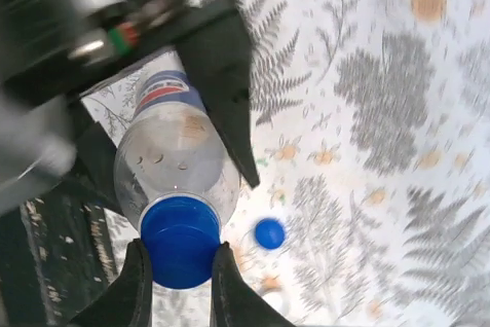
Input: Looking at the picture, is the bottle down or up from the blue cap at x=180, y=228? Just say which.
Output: Up.
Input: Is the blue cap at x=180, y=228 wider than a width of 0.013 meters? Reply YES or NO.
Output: YES.
